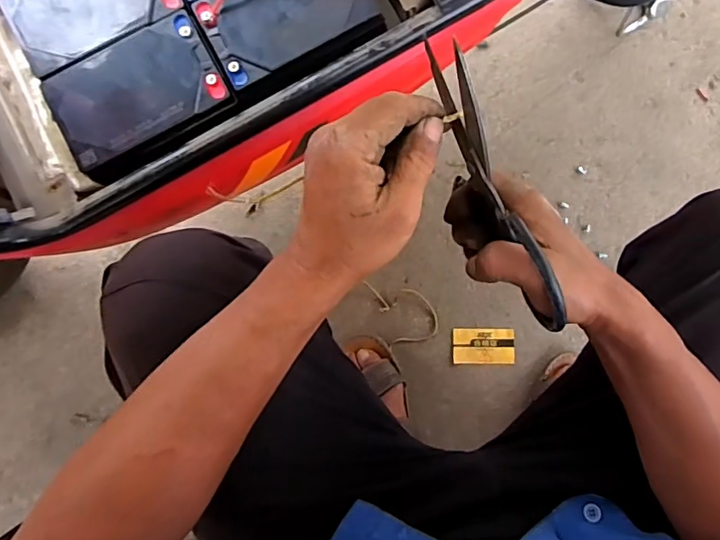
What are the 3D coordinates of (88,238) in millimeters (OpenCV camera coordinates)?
(-240, -30, 500)

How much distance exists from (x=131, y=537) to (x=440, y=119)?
0.298 metres

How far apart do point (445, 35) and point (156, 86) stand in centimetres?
28.1

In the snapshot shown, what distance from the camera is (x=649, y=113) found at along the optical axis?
0.734 metres

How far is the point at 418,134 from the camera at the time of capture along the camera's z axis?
0.303 m

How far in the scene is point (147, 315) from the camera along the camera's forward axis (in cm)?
37.2

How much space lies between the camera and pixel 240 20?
462mm

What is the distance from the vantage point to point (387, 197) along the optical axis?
294mm

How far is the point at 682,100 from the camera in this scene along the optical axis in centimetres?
72.5

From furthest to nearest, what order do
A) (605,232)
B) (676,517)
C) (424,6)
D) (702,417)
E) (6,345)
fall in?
(6,345) > (605,232) > (424,6) > (676,517) > (702,417)

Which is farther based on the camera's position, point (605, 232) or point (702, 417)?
point (605, 232)

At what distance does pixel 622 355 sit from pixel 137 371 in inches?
13.26

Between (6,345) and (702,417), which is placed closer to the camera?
(702,417)

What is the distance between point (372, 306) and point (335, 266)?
43.2cm

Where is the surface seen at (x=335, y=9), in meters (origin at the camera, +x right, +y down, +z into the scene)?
(-0.018, -0.233, 0.450)

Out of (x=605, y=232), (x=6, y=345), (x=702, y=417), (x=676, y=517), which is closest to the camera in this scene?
(x=702, y=417)

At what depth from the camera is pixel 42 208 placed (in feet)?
1.541

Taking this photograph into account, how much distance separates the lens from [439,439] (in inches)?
27.65

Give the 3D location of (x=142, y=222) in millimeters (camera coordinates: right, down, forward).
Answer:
(-197, -46, 505)

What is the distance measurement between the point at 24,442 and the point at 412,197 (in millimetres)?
737

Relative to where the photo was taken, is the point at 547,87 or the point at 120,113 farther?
the point at 547,87

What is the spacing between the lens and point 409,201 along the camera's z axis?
0.968 feet

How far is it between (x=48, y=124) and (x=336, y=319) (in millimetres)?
410
